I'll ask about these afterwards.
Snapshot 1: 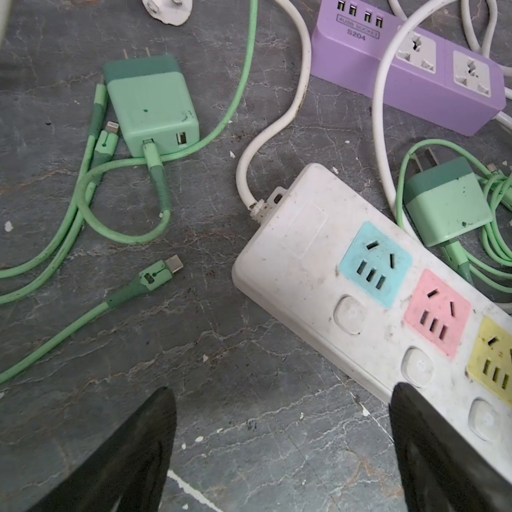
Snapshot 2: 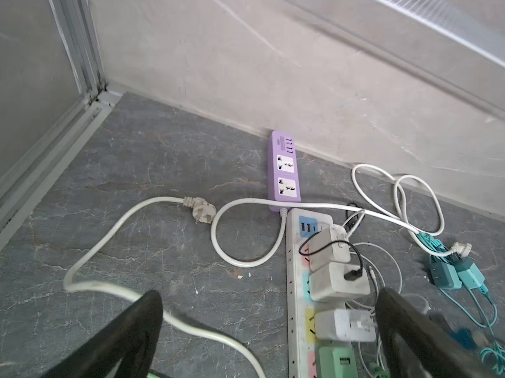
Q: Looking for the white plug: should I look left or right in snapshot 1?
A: Left
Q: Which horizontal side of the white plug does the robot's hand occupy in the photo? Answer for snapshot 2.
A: Left
